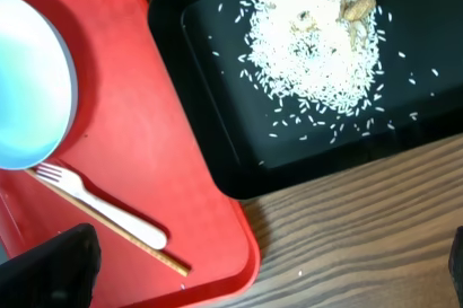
[INFO] the white fork at x=55, y=175 lateral offset from jaws: 23.7 cm left
[INFO] the pale blue bowl at x=2, y=76 lateral offset from jaws: 29.1 cm left
[INFO] forward end effector travel left to the white fork at x=55, y=175: 25.3 cm
[INFO] the pale blue bowl at x=2, y=76 distance along gripper axis: 29.2 cm
